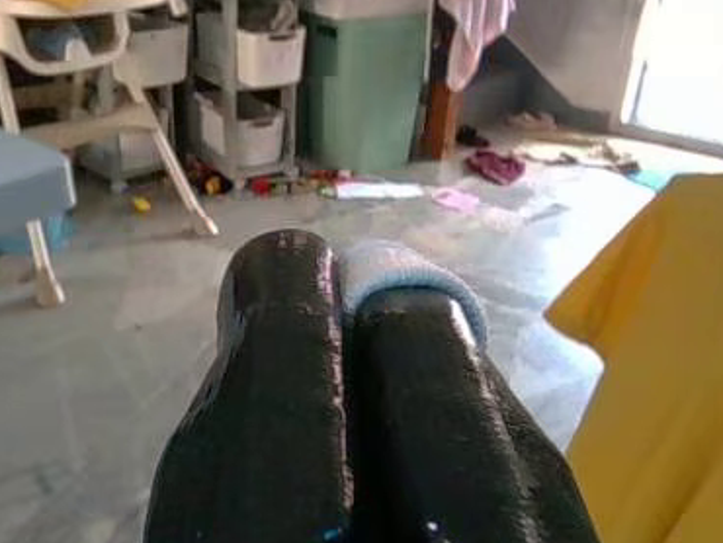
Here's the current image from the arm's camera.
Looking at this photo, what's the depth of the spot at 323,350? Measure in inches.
3 inches
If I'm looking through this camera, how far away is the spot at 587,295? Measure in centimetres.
91 centimetres
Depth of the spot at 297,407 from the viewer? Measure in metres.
0.06 metres
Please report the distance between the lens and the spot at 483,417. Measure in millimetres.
68 millimetres
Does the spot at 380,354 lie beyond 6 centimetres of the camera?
Yes
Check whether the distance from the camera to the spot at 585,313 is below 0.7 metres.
No
